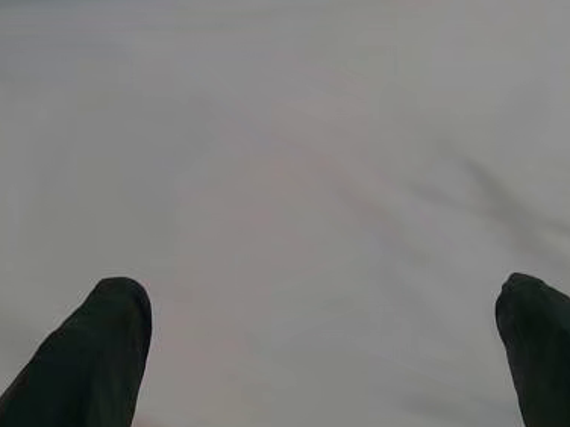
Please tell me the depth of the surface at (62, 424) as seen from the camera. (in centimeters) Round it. ~7 cm
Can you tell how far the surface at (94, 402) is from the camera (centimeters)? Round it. ~7 cm
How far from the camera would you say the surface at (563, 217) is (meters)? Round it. ~0.40 m
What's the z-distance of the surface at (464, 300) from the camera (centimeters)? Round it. ~34 cm
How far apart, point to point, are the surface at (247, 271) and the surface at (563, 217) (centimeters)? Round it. ~20 cm
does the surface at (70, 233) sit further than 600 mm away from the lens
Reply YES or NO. NO
